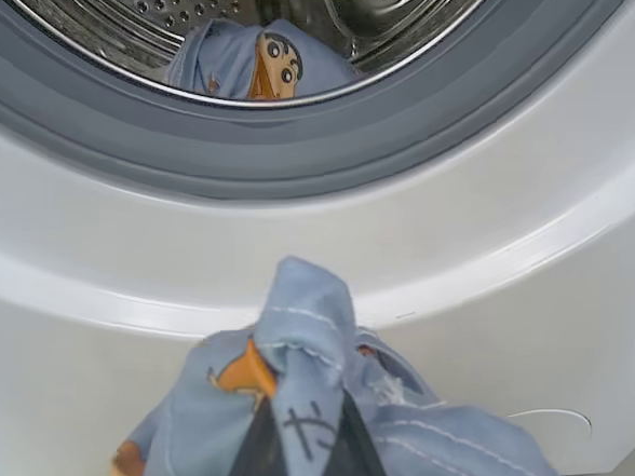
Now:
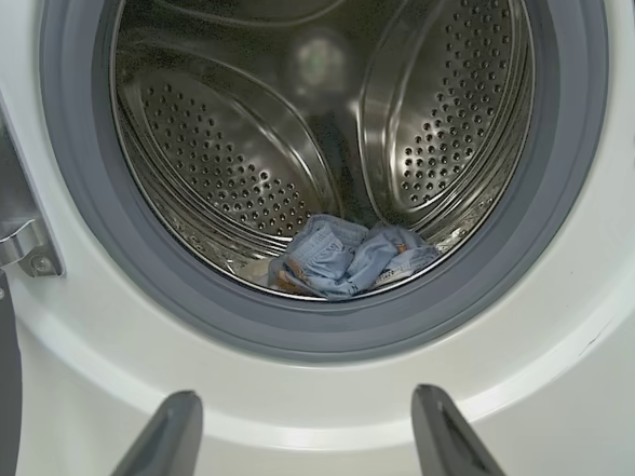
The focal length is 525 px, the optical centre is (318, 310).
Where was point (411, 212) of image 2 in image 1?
[380, 14]
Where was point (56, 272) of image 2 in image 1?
out of view
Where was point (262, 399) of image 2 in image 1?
[145, 260]
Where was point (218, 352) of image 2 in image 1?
[58, 175]
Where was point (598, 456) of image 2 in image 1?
[619, 350]
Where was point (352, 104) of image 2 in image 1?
out of view
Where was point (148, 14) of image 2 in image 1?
out of view
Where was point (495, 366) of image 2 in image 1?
[507, 217]
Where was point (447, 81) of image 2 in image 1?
out of view
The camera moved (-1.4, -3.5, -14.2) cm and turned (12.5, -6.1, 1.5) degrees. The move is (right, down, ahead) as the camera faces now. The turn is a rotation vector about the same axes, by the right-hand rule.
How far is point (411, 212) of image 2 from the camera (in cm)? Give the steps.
Match in image 1: (380, 14)
Lens distortion: small
With the camera's turn undone = (380, 14) rotated by (-12.5, 6.1, -1.5) degrees = (424, 145)
Parallax in y = 145 − 212 = -67 px
Pixels from centre = 145 − 310 = -165 px
Depth = (focal length × move down − pixels from centre × move ahead) ÷ parallax = (525 × (-3.5) − (-165) × (-14.2)) ÷ (-67) = (-1837.5 − 2343) ÷ (-67) = -4180.5 ÷ (-67) = 62.4 cm
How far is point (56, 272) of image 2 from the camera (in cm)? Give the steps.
Match in image 1: out of view, so can't triangulate
Depth by eye ≈ 32.9 cm
